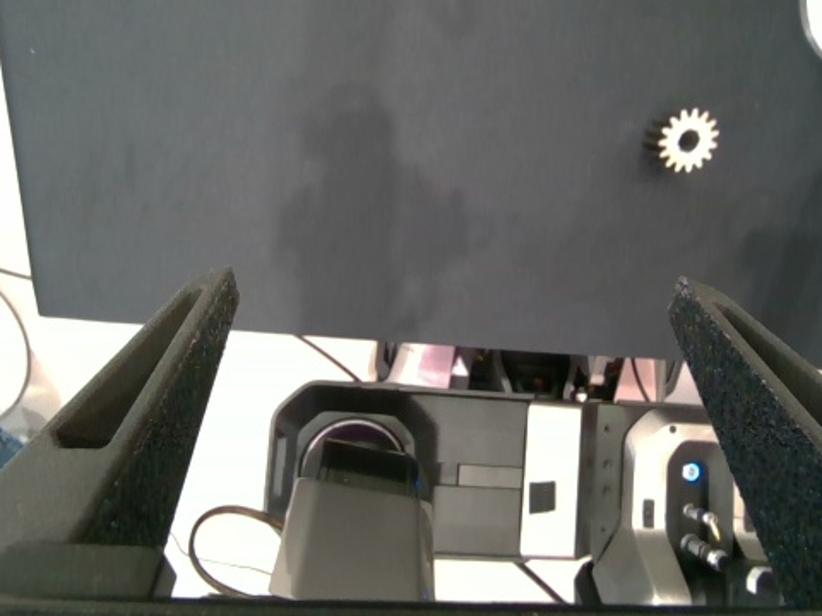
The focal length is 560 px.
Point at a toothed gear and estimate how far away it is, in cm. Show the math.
Position in the image: (687, 136)
Opposite edges: (660, 157), (715, 125)
Apparent size = √((715 − 660)² + (157 − 125)²) = 64 px
Actual size ≈ 4.1 cm
Depth = focal length × actual size / apparent size = 560 × 4.1 / 64 = 35.9 cm
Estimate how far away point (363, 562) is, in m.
0.30
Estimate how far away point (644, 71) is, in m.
0.38
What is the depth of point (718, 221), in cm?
42.4
